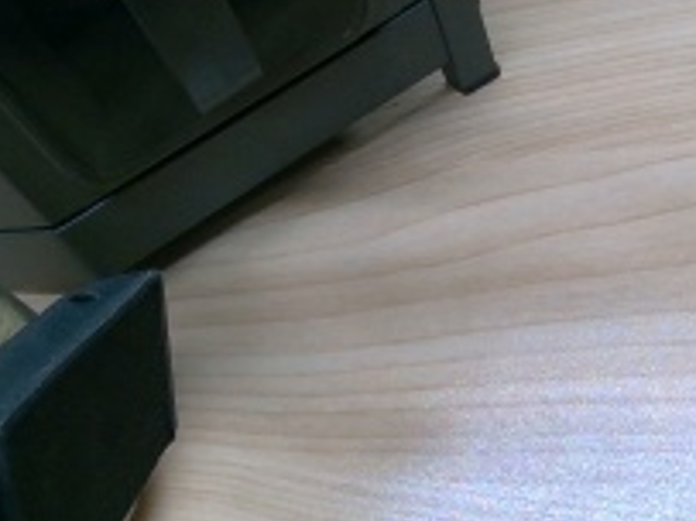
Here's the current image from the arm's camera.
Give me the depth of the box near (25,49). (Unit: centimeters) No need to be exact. 18 centimeters
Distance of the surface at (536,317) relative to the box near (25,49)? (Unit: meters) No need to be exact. 0.14 meters
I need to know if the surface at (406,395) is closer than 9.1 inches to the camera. yes
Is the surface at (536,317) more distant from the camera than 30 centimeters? no
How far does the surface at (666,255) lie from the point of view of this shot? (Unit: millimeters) 173 millimeters
